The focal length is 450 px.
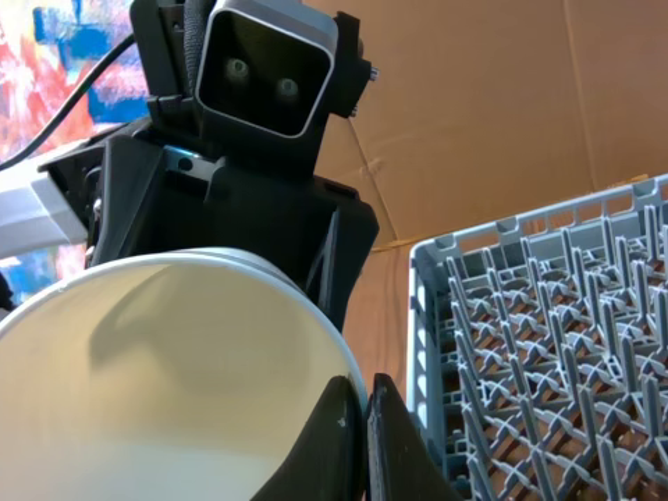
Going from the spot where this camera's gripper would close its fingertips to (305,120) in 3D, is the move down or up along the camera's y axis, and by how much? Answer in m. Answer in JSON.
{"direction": "up", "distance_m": 0.084}

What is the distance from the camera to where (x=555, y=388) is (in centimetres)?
48.7

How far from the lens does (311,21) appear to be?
0.498ft

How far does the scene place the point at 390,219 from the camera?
912mm

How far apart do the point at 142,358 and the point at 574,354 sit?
1.678ft

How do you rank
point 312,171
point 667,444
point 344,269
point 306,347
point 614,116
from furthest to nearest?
1. point 614,116
2. point 667,444
3. point 312,171
4. point 344,269
5. point 306,347

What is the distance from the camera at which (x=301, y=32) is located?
14.8 cm

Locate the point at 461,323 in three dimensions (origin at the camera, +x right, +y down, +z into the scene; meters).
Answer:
(0.163, 0.093, 0.570)

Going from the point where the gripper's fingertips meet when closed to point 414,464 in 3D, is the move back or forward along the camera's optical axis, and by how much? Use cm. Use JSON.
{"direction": "back", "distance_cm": 3.4}

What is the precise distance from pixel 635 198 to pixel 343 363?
26.35 inches

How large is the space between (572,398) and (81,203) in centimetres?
48.5

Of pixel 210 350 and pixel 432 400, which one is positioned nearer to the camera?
pixel 210 350

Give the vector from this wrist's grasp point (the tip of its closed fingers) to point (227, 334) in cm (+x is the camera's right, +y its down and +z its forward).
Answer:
(-3.1, -1.3, 2.0)

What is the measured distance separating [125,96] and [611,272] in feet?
2.918

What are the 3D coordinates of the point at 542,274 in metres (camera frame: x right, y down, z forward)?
(0.308, 0.036, 0.651)

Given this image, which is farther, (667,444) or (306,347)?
(667,444)

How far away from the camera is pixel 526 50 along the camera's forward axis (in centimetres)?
70.9

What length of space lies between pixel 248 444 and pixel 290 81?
0.391 ft

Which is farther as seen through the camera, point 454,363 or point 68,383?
point 454,363

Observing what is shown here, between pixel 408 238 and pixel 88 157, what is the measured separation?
0.731 meters

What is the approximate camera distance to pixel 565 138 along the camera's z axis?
0.766 meters

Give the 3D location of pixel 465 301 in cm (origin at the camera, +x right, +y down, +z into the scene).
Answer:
(19.5, 7.5, 65.9)

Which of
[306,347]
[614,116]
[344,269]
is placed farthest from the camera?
[614,116]

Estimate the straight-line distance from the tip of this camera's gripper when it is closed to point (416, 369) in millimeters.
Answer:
430

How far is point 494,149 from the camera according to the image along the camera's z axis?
799mm

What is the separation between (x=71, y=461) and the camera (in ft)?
0.356

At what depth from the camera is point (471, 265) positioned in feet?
2.288
